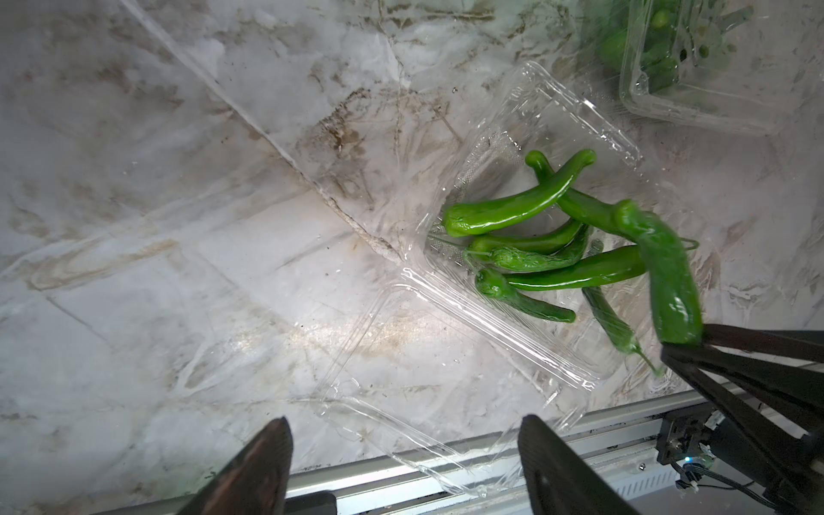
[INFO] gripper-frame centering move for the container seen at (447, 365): right 3.6 centimeters, down 10.2 centimeters
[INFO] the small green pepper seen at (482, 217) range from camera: 20.3 centimeters
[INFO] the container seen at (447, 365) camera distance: 25.7 centimeters
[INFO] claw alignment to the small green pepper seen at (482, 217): right 5.2 centimeters, up 2.5 centimeters
